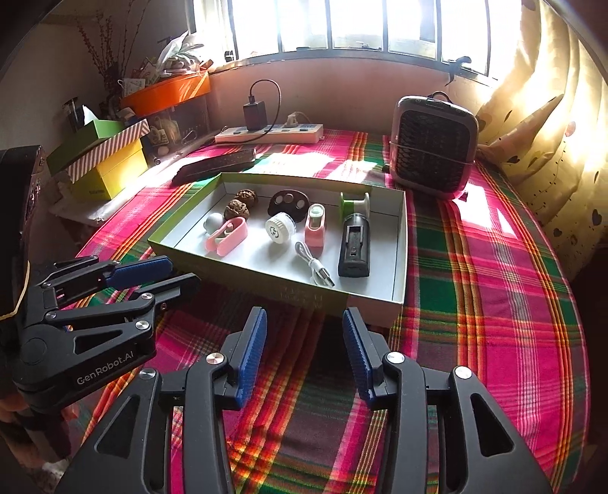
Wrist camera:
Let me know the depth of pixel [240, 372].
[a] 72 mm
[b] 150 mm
a
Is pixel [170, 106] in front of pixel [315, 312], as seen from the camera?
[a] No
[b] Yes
a
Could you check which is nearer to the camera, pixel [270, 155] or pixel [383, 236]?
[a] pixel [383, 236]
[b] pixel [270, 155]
a
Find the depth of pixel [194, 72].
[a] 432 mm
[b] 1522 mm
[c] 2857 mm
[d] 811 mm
a
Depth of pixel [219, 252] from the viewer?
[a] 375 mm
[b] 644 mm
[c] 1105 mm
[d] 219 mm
d
